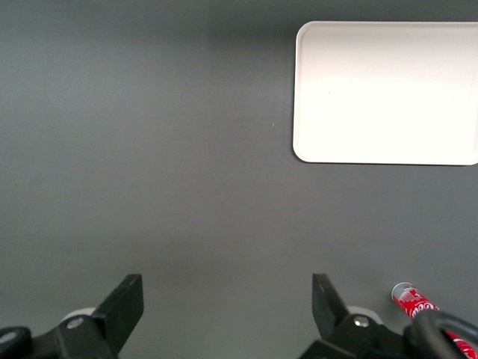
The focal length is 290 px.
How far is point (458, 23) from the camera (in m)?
0.526
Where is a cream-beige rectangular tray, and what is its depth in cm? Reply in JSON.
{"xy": [387, 90], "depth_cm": 54.5}
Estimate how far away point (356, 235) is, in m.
0.581
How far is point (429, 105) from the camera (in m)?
0.547
